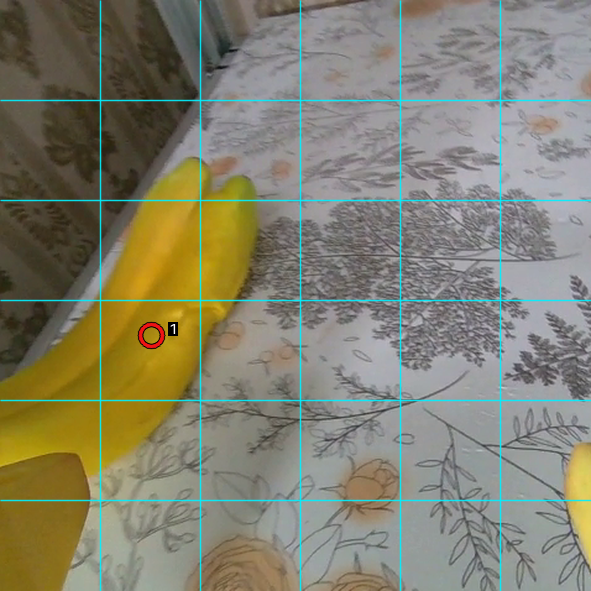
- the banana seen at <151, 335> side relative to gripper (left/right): Left.
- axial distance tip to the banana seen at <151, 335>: 99 mm.
